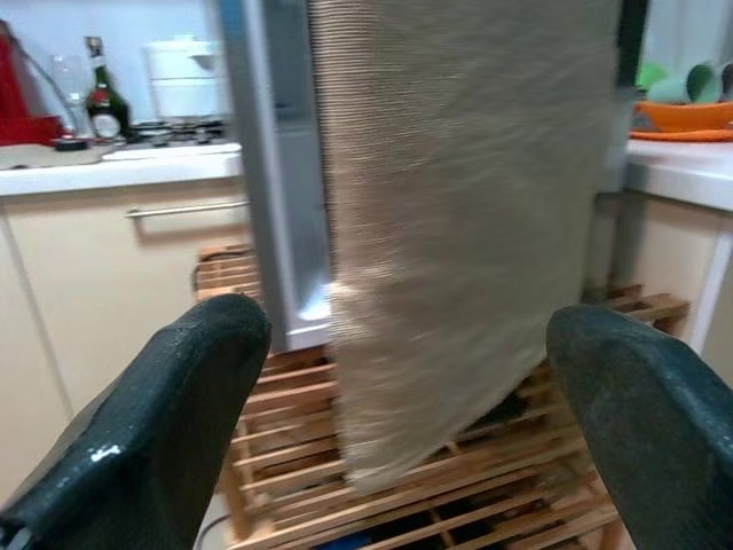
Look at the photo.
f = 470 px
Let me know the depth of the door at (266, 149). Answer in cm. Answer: Approx. 42.9 cm
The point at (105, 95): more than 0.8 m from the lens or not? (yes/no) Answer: Yes
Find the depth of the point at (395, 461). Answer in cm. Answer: Approx. 32.5 cm
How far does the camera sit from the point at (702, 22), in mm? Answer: Approx. 1004 mm
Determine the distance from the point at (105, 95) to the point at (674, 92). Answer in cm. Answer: Approx. 121.4 cm
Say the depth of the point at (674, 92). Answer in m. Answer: Approx. 0.844 m
